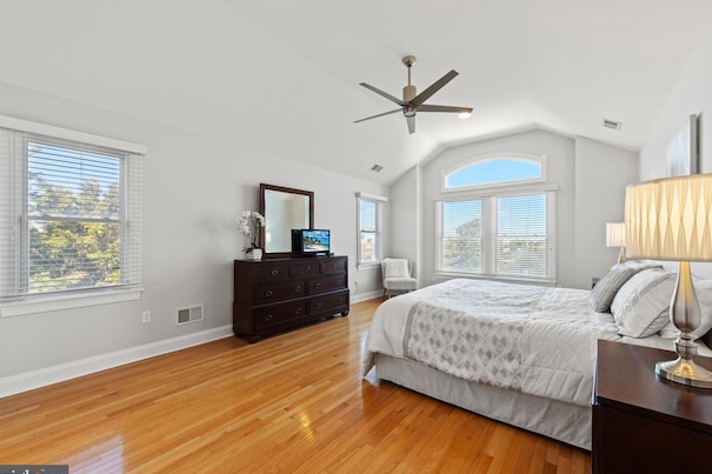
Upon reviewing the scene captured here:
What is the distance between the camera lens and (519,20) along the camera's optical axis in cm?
221

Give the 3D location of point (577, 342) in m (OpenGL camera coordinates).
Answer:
(1.27, -0.61, -1.77)

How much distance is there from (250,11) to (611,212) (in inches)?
196

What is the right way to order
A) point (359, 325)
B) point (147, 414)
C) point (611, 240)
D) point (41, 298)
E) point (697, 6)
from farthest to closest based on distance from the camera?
point (359, 325) → point (611, 240) → point (41, 298) → point (147, 414) → point (697, 6)

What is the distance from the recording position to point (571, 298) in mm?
2783

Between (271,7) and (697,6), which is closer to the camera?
(697,6)

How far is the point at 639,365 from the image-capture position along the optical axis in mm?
1230

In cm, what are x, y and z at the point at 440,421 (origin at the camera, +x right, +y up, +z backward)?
(57, -125, -210)

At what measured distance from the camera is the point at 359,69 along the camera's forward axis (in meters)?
3.37

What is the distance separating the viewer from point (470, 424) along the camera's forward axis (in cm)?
207

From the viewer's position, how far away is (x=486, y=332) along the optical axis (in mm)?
2096

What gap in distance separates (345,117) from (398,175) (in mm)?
2396

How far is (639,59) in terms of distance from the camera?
7.22 ft

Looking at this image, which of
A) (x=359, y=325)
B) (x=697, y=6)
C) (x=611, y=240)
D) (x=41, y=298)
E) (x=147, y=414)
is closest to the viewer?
(x=697, y=6)

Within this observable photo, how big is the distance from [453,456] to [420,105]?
2742 mm

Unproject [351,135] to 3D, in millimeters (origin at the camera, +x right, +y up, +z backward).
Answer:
(-63, 1498, -4693)

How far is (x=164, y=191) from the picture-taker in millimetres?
3401

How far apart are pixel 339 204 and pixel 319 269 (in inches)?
57.4

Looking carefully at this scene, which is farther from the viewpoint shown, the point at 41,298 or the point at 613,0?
the point at 41,298

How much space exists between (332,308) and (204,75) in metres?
3.24

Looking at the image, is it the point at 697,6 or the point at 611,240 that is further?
the point at 611,240

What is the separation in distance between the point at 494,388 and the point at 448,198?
4.46 m

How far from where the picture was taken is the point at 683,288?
1.11 metres
